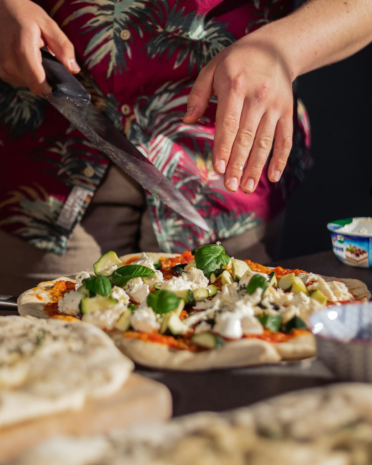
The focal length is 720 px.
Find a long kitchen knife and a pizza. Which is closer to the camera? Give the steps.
Long kitchen knife: at (111, 138), depth ≈ 85.8 cm
Pizza: at (196, 307), depth ≈ 74.2 cm
Comparison: 74.2 < 85.8
Closer: pizza
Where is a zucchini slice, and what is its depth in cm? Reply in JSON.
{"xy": [97, 303], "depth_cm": 71.1}
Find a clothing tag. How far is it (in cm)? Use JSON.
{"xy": [72, 207], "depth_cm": 97.8}
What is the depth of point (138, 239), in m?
1.078
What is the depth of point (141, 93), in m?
0.959
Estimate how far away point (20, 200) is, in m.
0.985
